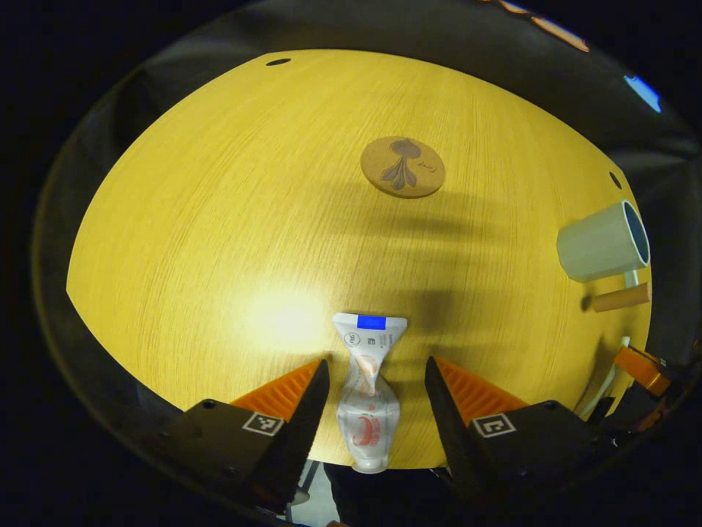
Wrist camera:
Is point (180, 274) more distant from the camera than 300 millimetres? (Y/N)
N
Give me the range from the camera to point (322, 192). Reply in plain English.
Along the camera's viewing axis, point (322, 192) is 165 millimetres out.
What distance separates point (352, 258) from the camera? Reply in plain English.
Relative to the camera, point (352, 258) sits at a depth of 156 millimetres.
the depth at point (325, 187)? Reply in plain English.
The estimated depth of point (325, 187) from the camera is 166 millimetres.
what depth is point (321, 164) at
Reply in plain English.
Measured from the camera, point (321, 164) is 170 millimetres away.
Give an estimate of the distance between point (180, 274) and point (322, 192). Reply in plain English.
The actual distance between point (180, 274) and point (322, 192) is close to 136 millimetres.
